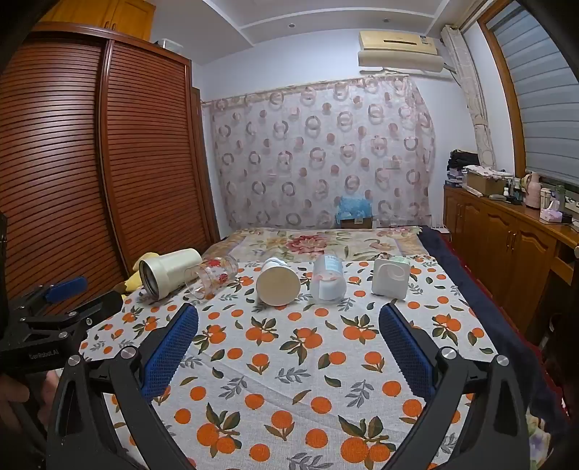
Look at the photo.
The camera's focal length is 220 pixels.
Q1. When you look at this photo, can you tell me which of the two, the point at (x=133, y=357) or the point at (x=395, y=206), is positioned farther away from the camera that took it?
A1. point at (x=395, y=206)

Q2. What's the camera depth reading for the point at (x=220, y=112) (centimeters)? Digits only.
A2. 210

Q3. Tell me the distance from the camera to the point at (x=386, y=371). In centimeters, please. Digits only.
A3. 20

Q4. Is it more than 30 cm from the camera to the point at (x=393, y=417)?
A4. no

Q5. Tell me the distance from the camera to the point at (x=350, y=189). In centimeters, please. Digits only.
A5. 212

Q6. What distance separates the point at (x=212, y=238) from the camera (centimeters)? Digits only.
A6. 157

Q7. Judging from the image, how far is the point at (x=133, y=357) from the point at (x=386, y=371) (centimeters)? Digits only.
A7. 24

